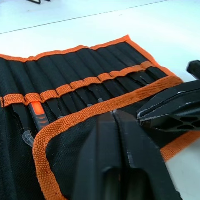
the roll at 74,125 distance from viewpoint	4.8 inches
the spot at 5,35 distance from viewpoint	9.3 inches
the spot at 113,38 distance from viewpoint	9.9 inches
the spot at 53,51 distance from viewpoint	8.0 inches
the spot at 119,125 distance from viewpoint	3.0 inches
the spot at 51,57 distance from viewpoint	7.5 inches
